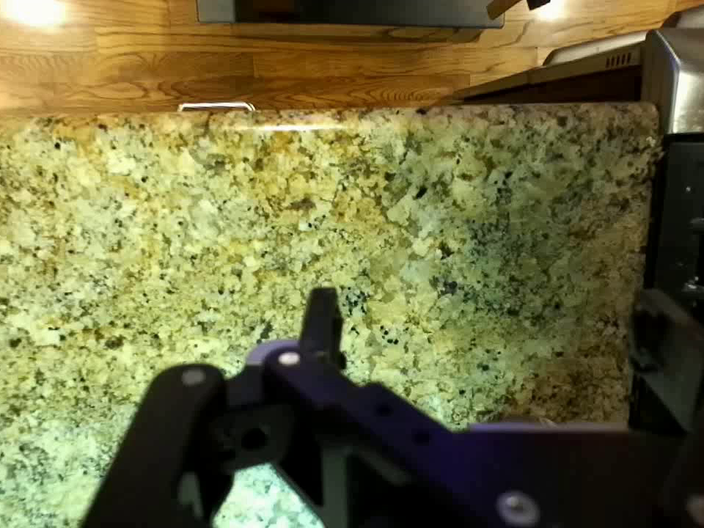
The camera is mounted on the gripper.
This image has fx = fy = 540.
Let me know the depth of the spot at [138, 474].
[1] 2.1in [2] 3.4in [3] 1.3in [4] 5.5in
[2]

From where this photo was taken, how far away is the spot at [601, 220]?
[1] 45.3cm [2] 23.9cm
[1]

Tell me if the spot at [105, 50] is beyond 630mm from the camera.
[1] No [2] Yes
[2]

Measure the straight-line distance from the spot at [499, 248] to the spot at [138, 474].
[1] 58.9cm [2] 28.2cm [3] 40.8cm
[3]

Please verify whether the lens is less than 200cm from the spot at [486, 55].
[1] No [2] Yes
[2]

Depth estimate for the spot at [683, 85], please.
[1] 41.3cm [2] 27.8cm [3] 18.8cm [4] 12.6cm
[1]

